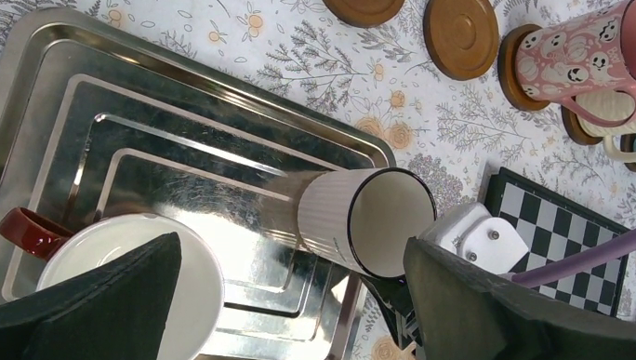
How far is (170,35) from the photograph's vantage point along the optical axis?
32.9 centimetres

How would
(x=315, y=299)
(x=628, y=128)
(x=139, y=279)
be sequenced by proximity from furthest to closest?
(x=628, y=128)
(x=315, y=299)
(x=139, y=279)

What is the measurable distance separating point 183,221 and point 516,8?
489 millimetres

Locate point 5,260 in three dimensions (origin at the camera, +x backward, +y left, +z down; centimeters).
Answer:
(-27.3, 22.6, 5.8)

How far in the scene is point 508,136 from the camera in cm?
52.5

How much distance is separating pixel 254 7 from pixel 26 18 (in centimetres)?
17.7

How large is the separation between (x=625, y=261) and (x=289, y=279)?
553 millimetres

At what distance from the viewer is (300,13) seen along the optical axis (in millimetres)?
385

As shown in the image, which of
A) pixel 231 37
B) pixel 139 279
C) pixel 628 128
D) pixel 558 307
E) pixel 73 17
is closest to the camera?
pixel 558 307

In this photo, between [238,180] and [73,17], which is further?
[238,180]

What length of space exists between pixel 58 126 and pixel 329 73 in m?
0.242

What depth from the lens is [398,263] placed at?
331 millimetres

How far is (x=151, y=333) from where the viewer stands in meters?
0.116

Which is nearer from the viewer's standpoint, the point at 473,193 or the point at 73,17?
the point at 73,17

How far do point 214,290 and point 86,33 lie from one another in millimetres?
213

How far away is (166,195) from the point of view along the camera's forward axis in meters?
0.326

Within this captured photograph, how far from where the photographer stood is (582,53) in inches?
17.29

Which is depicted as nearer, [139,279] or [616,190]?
[139,279]

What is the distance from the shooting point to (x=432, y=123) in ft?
1.524

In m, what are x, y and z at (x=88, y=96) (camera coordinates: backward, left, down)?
(-0.298, 0.175, -0.064)

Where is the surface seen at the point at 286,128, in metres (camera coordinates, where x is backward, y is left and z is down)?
(-0.375, 0.030, -0.047)

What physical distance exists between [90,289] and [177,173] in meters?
0.254

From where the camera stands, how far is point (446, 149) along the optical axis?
1.556ft
